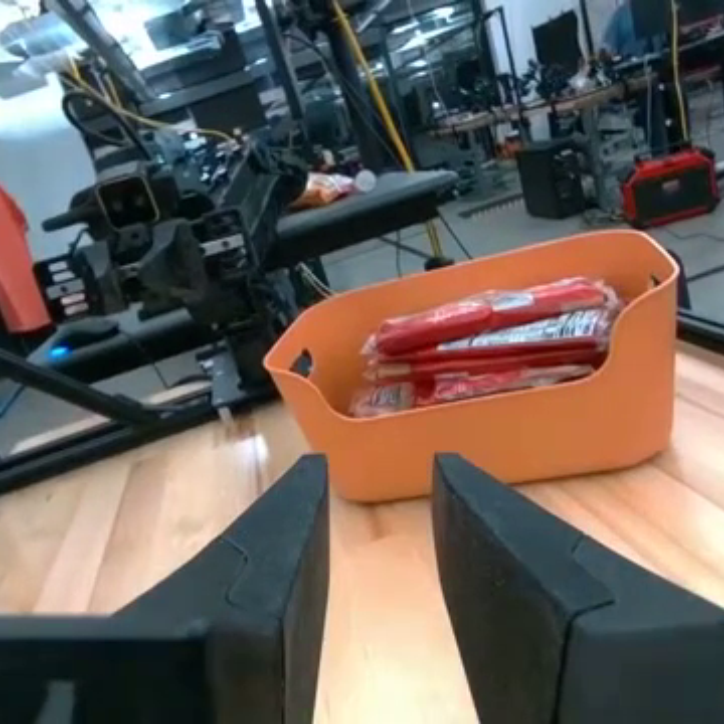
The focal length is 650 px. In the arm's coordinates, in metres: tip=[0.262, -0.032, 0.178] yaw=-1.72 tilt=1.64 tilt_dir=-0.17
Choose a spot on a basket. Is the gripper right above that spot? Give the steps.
Basket: pixel (531, 435)
Where the gripper would land: below the image
Offset right in the image ≈ 0.084 m
Offset up in the image ≈ 0.286 m
Image right, in the arm's axes = (cos(yaw), sin(yaw)) = (cos(-1.72), sin(-1.72)) = (-0.149, -0.989)
Image up, in the arm's axes = (-sin(yaw), cos(yaw)) = (0.989, -0.149)
Move = offset right * image right + offset up * image up = 0.084 * (-0.149, -0.989) + 0.286 * (0.989, -0.149) = (0.270, -0.126) m
Target = tip + move = (0.262, -0.032) + (0.270, -0.126) = (0.532, -0.158) m
Length of the move = sqrt(0.270^2 + (-0.126)^2) = 0.298 m
Lined up (within 0.02 m)? 0.298 >= 0.02, so no
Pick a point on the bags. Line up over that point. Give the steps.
Bags: pixel (493, 330)
Where the gripper would land: below the image
Offset right in the image ≈ 0.089 m
Offset up in the image ≈ 0.357 m
Image right, in the arm's axes = (cos(yaw), sin(yaw)) = (cos(-1.72), sin(-1.72)) = (-0.149, -0.989)
Image up, in the arm's axes = (-sin(yaw), cos(yaw)) = (0.989, -0.149)
Move = offset right * image right + offset up * image up = 0.089 * (-0.149, -0.989) + 0.357 * (0.989, -0.149) = (0.340, -0.141) m
Target = tip + move = (0.262, -0.032) + (0.340, -0.141) = (0.602, -0.173) m
Length of the move = sqrt(0.340^2 + (-0.141)^2) = 0.368 m
Lined up already (within 0.02 m)? 0.368 >= 0.02, so no
